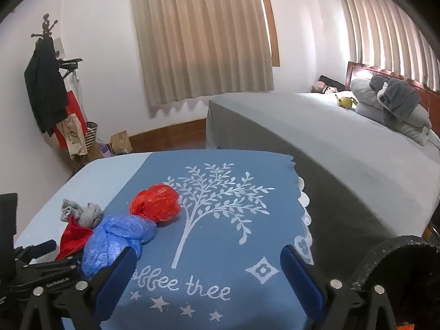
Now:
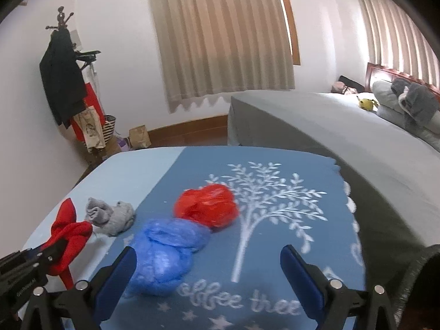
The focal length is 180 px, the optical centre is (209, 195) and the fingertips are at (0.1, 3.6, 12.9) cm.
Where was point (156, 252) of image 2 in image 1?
[110, 242]
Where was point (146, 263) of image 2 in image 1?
[103, 251]
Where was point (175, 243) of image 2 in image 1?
[126, 235]
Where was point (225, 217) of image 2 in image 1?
[169, 213]
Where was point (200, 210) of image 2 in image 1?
[146, 207]
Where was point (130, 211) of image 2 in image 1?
[97, 210]
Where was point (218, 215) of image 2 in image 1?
[161, 211]
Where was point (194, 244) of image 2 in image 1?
[142, 236]
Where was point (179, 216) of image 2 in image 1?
[131, 213]
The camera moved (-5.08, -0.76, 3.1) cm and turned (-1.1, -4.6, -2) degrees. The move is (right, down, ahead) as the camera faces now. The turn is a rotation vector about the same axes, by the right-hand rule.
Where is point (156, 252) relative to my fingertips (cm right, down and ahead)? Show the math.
Match in image 1: (110, 242)
Lens distortion: too large to triangulate
Estimated depth ≈ 15.3 cm
Right of the camera ≈ -4.8 cm
Down from the camera ≈ 5.2 cm
Offset = (right, down, depth) - fingertips = (-4.8, 5.2, 15.3) - (0.1, 3.6, 12.9) = (-4.9, 1.6, 2.4) cm
If I closed now, would that point be between the fingertips? no
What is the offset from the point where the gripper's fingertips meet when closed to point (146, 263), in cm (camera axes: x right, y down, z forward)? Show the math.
Match in image 1: (103, 251)
Lens distortion: too large to triangulate
Estimated depth ≈ 14.5 cm
Right of the camera ≈ -5.6 cm
Down from the camera ≈ 6.0 cm
Offset = (right, down, depth) - fingertips = (-5.6, 6.0, 14.5) - (0.1, 3.6, 12.9) = (-5.7, 2.4, 1.6) cm
If I closed now, would that point be between the fingertips? no
